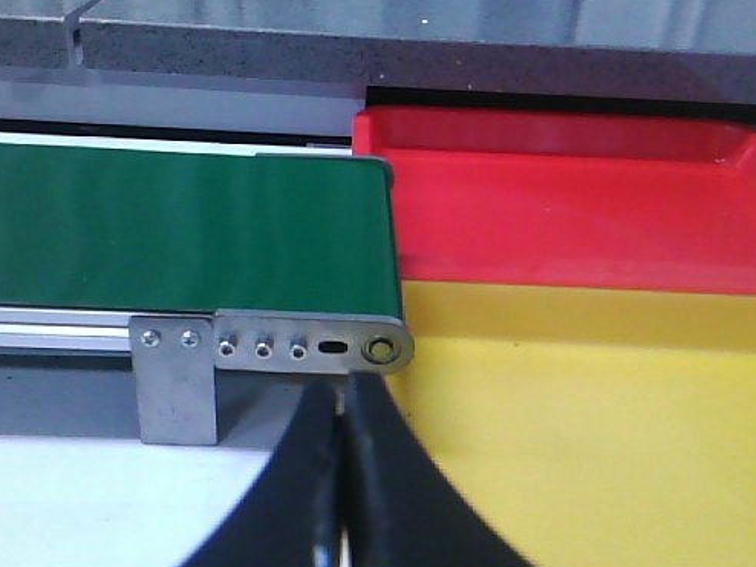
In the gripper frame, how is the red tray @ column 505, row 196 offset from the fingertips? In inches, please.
Right: 4.5 in; down: 3.9 in; forward: 16.6 in.
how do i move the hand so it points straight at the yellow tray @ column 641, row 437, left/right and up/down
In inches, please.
Right: 5.2 in; down: 5.4 in.
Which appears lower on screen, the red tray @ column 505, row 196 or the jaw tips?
The jaw tips.
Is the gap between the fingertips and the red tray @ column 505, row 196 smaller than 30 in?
Yes.
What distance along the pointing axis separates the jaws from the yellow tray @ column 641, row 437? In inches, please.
7.5 in.
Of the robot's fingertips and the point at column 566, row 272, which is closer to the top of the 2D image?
The point at column 566, row 272.
